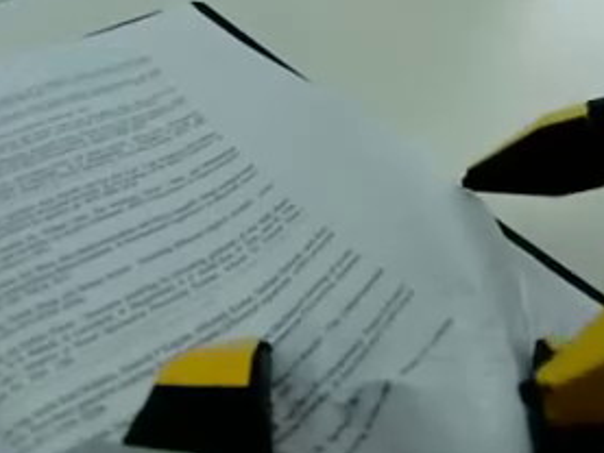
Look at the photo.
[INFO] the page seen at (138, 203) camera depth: 17 cm
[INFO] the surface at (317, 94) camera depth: 22 cm
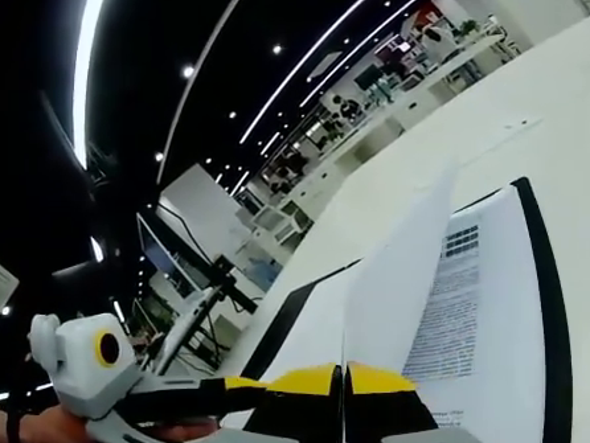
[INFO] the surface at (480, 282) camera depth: 18 cm
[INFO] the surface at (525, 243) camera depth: 16 cm
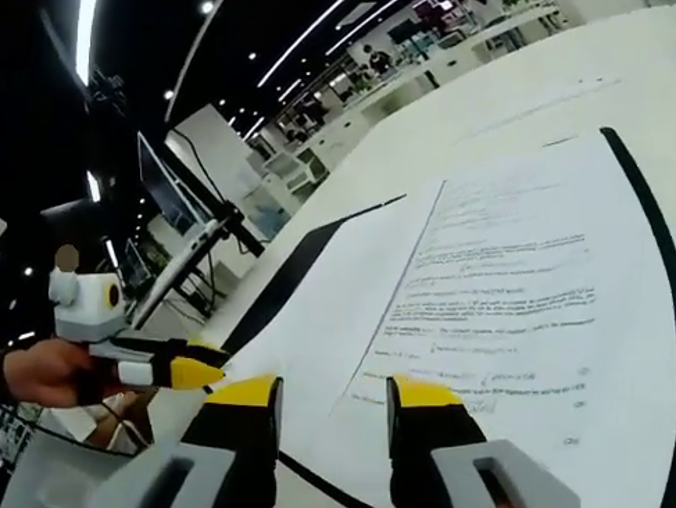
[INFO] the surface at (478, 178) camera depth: 26 cm
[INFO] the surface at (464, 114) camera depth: 47 cm
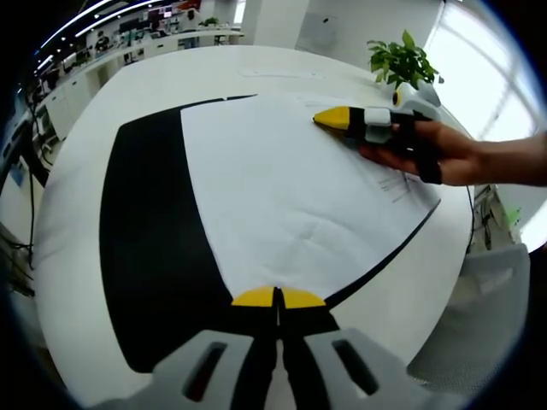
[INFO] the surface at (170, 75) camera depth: 31 cm
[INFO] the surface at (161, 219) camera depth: 13 cm
